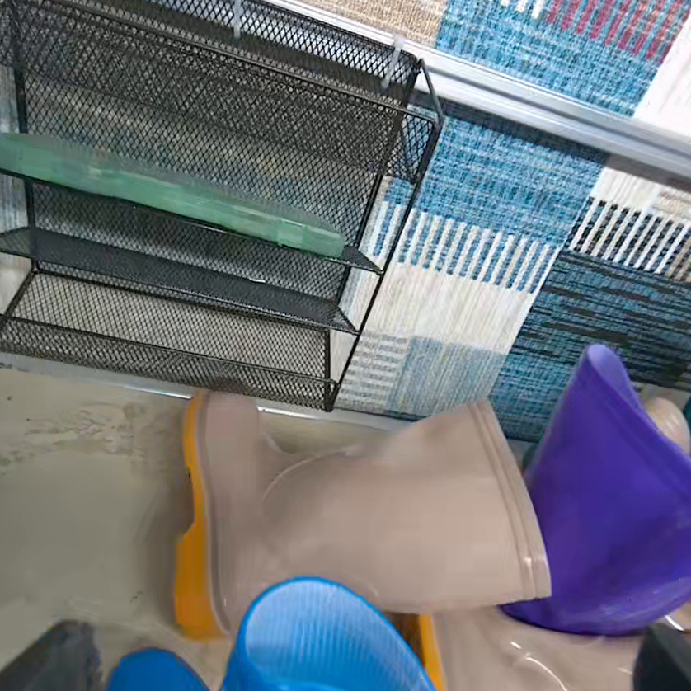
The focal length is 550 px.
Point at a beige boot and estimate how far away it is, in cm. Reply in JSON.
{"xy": [402, 514], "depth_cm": 40.4}
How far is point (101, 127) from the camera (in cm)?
51.1
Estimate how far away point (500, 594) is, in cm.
38.3
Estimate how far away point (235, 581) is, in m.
0.405
